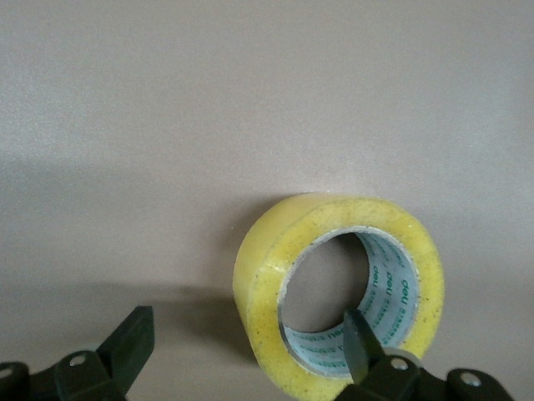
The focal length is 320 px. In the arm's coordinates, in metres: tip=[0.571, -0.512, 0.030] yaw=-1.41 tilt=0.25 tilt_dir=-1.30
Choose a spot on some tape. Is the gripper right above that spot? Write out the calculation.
Tape: pixel (401, 304)
Spot straight below the gripper: (249, 326)
Offset right in the image: about 0.087 m
Offset up in the image: about 0.003 m
Image right, in the arm's axes = (cos(yaw), sin(yaw)) = (cos(-1.41), sin(-1.41)) = (0.160, -0.987)
Image up, in the arm's axes = (-sin(yaw), cos(yaw)) = (0.987, 0.160)
Move = offset right * image right + offset up * image up = 0.087 * (0.160, -0.987) + 0.003 * (0.987, 0.160) = (0.017, -0.085) m
New position = tip + move = (0.571, -0.512) + (0.017, -0.085) = (0.588, -0.597) m
Distance to move = sqrt(0.017^2 + (-0.085)^2) = 0.087 m
Lined up (within 0.02 m)? 0.087 >= 0.02, so no
